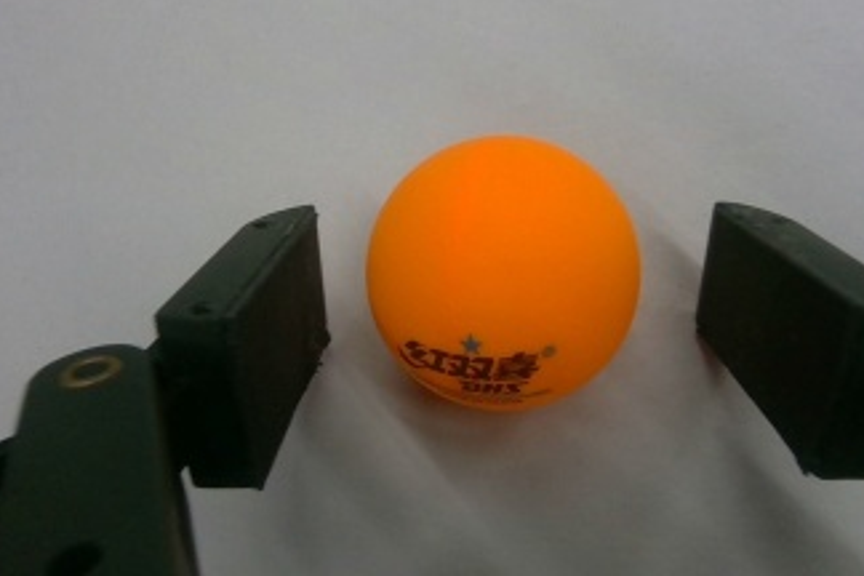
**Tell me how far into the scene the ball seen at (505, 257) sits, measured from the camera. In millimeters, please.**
72 millimeters

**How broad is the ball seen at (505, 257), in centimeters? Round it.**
4 centimeters

